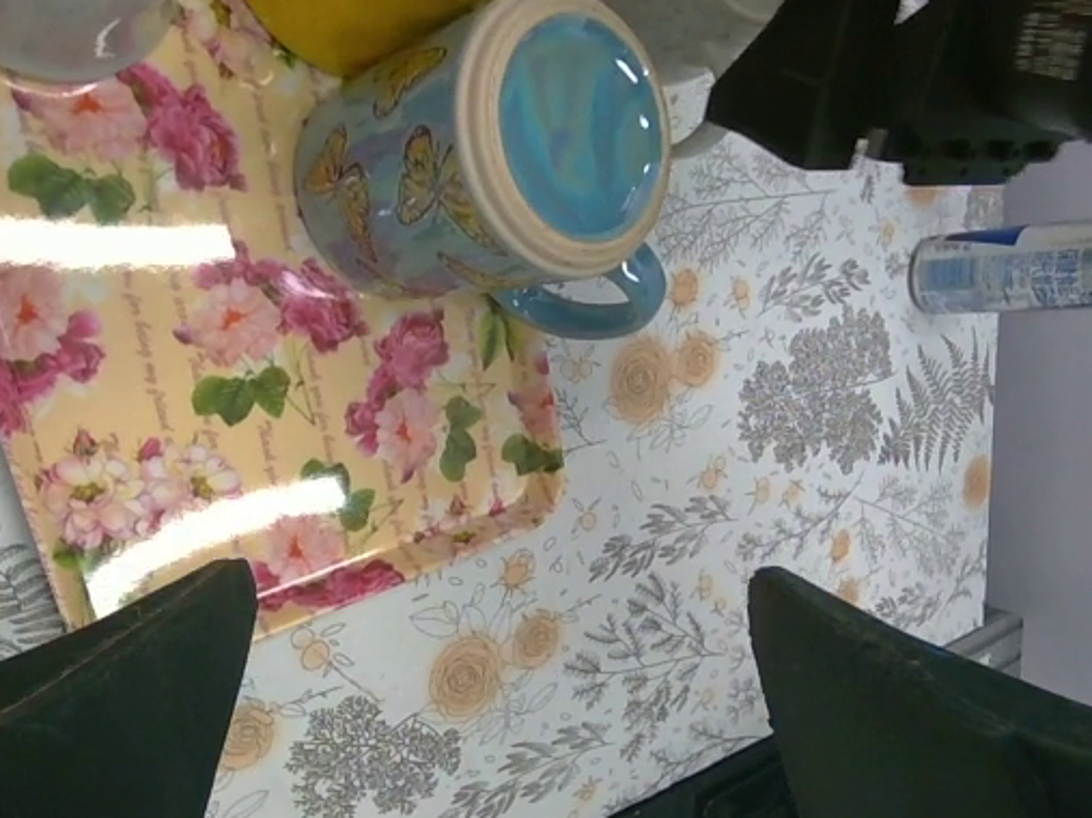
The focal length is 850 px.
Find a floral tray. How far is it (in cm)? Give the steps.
Location: (175, 362)
Edges: (156, 51), (342, 604)
Size in the image = sqrt((342 - 156)^2 + (604 - 51)^2) = 583 px
Real size ≈ 20.9 cm
Distance = focal length * real size / size in the image = 850 * 20.9 / 583 = 30.5 cm
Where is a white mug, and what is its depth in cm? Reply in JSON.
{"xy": [698, 9], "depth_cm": 32.1}
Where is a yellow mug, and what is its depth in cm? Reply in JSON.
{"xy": [343, 9], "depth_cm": 27.8}
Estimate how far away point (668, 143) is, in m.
0.270
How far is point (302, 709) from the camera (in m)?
0.349
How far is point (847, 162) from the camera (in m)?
0.266
